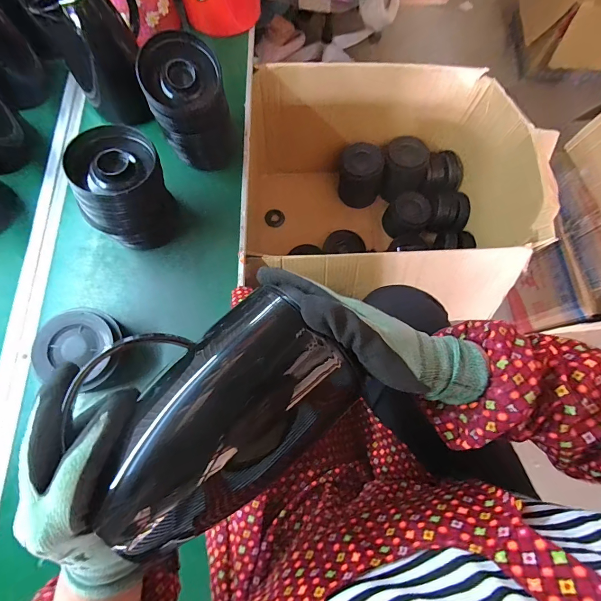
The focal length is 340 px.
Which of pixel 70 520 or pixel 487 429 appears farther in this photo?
pixel 487 429

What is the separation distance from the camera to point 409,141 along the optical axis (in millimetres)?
971

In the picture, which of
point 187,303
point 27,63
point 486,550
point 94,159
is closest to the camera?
point 486,550

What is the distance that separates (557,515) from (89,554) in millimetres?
323

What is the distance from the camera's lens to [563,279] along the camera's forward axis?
1.09 metres

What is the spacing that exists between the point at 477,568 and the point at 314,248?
0.85 meters

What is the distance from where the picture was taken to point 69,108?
26.28 inches

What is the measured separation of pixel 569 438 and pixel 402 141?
91.4cm

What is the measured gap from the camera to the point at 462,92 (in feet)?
2.77

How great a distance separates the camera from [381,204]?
1053mm

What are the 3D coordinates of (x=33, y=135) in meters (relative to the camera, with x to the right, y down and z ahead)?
(-0.525, -0.323, 0.663)

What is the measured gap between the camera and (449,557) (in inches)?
9.11

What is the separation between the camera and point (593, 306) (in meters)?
1.03

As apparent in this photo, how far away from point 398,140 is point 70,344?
93.2 centimetres

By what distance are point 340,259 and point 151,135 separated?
1.402 feet

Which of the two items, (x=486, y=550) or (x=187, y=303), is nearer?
(x=486, y=550)

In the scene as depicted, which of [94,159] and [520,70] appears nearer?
[94,159]

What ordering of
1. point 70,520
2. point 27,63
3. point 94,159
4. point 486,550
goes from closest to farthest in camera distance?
1. point 70,520
2. point 486,550
3. point 94,159
4. point 27,63

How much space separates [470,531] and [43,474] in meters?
0.29

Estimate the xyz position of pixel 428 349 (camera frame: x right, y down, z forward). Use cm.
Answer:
(9.6, 3.7, 25.4)

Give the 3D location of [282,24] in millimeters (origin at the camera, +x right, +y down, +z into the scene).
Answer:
(-81, -1229, 1507)

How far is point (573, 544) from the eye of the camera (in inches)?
8.56

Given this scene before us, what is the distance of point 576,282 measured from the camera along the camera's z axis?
1.06 m
